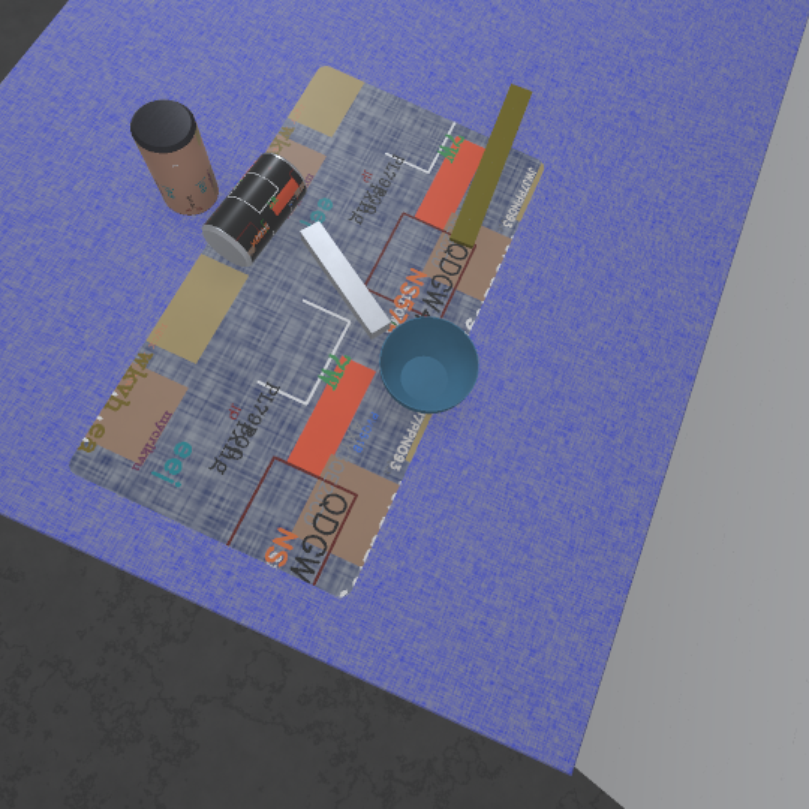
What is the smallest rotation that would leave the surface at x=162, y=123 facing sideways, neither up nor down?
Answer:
90°.
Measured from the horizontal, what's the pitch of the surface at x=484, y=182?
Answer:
0°.
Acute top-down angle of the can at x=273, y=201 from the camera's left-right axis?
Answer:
59°.
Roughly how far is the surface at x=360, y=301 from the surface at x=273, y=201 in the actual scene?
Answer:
6 inches.
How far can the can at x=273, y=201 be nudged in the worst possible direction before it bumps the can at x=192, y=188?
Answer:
1 inch.
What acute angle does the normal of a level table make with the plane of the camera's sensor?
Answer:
73°.
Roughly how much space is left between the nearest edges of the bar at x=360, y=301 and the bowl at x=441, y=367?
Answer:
1 inch.
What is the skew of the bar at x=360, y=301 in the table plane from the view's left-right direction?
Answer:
56°.
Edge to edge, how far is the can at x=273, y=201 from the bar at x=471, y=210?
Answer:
7 inches.
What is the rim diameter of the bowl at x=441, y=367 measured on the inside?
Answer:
4 inches.
